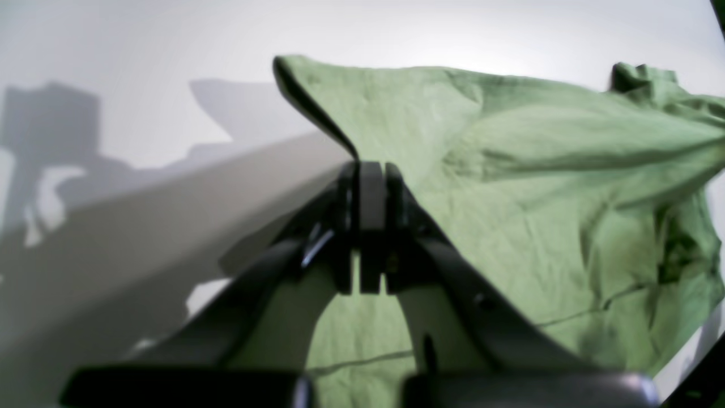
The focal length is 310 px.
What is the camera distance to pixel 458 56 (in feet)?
0.953

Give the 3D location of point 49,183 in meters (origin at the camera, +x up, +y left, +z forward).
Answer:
(0.013, 0.175, 0.166)

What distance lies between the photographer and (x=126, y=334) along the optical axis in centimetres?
17.2

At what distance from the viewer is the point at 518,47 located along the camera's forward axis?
32.5cm

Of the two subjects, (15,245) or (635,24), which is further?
(635,24)

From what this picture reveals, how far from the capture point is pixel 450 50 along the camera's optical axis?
11.32 inches

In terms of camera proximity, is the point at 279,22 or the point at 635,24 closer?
the point at 279,22

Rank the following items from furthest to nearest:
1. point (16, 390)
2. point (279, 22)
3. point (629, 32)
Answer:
point (629, 32)
point (279, 22)
point (16, 390)

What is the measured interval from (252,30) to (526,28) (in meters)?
0.288

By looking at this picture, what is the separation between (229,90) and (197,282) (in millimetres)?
128

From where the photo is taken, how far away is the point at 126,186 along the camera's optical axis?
180 mm

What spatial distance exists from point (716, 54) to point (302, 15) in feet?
2.421

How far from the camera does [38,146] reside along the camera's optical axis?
0.166 metres

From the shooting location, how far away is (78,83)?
0.176 m

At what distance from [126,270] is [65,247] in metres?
0.032

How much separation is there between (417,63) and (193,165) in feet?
0.655

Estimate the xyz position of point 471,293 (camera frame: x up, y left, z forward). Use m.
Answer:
(-0.018, -0.022, 0.065)

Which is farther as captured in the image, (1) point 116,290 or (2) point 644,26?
(2) point 644,26

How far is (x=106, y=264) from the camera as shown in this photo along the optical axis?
0.564ft

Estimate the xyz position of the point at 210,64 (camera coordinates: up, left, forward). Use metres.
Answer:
(0.095, 0.106, 0.205)

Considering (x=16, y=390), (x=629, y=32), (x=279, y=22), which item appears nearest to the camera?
(x=16, y=390)

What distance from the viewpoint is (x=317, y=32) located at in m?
0.237

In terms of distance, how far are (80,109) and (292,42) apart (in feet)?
0.456
